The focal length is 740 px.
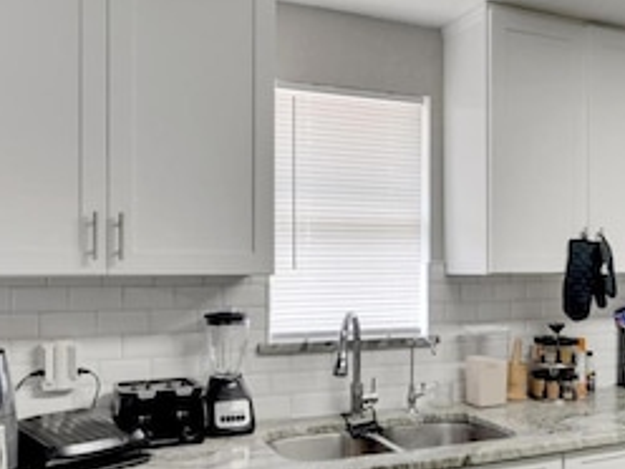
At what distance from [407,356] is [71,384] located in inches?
45.5

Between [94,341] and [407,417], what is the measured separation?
1.08m

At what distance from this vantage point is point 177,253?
225 cm

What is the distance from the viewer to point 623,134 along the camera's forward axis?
9.20 ft

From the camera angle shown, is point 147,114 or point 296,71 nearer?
point 147,114

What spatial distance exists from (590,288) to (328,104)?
1.21 m

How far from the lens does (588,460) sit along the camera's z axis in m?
2.28

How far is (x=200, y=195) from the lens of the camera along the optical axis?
227 centimetres

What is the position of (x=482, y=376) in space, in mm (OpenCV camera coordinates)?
(653, 541, 2707)

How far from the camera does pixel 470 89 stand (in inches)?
108

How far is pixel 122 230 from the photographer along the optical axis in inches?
86.6

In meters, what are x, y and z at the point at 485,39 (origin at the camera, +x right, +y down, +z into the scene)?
(0.64, -0.71, 2.63)

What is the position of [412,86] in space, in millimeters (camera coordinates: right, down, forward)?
(408, -582, 2895)

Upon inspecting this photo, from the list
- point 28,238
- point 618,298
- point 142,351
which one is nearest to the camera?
point 28,238

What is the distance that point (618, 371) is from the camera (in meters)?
3.05

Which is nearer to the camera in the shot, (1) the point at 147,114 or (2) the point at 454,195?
(1) the point at 147,114

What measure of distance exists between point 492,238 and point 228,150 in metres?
1.00

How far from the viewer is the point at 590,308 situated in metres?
2.88

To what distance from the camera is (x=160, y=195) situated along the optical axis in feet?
7.34

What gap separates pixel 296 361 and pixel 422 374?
1.66 ft

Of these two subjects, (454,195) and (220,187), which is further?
(454,195)

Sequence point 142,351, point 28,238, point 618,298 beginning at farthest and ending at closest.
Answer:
point 618,298, point 142,351, point 28,238

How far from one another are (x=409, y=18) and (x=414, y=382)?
140 cm
